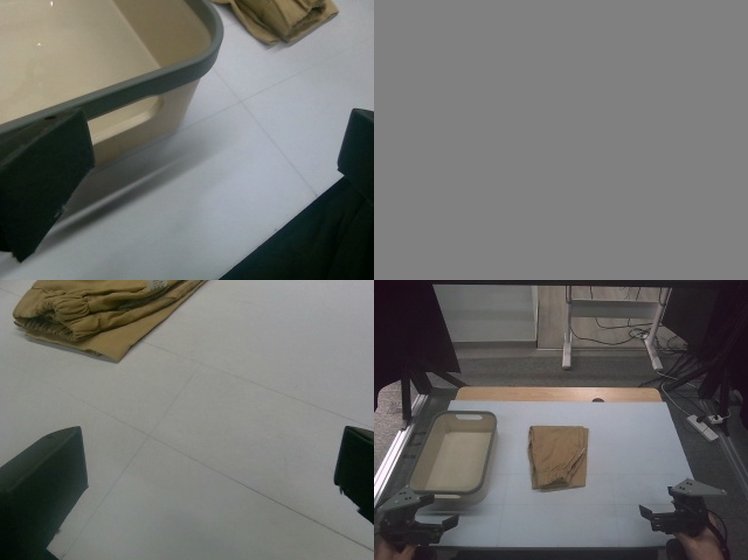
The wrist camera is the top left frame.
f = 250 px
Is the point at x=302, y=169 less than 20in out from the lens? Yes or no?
Yes
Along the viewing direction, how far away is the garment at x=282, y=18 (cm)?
26.9cm
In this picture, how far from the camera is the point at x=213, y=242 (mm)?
175mm
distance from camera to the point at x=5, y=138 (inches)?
3.4in
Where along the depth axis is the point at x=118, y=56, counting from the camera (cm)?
23.7cm
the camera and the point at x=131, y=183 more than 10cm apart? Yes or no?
Yes
